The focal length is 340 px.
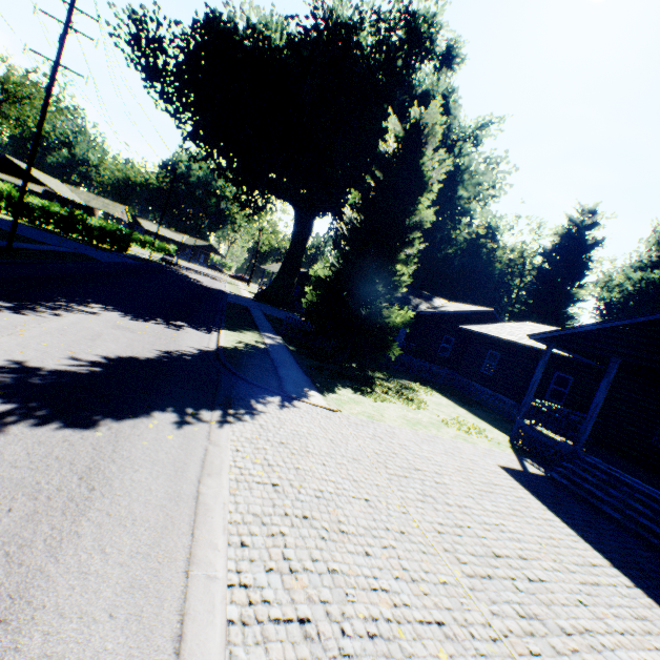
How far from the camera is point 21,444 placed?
4282 millimetres

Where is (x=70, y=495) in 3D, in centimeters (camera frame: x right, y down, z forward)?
(-291, 186, 377)

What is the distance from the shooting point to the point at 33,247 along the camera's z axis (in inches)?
789

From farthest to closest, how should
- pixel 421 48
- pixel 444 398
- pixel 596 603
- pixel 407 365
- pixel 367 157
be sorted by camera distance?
pixel 421 48, pixel 367 157, pixel 407 365, pixel 444 398, pixel 596 603

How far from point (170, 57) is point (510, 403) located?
43956mm

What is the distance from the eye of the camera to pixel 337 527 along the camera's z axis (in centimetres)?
475

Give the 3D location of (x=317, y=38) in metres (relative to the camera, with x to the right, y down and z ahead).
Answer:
(-0.94, -23.09, 26.80)

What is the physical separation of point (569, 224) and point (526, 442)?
38719 mm

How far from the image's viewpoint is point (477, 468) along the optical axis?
947cm

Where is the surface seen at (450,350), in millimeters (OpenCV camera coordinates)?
(9646, 1651, 26877)

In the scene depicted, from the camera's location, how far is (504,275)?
45.1m

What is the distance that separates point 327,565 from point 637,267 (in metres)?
73.1

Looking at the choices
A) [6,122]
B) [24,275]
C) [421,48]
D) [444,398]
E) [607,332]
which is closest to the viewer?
[607,332]

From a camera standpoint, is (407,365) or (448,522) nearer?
(448,522)

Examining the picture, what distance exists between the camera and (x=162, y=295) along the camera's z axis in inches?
781

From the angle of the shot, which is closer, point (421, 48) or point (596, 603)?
point (596, 603)

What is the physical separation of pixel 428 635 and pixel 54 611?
11.5 feet

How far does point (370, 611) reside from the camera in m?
3.58

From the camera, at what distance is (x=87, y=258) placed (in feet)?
79.0

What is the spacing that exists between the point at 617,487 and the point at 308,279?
4726 cm

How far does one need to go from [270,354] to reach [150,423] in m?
8.29

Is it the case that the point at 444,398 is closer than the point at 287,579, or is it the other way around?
the point at 287,579

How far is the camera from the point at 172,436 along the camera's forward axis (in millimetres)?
5623
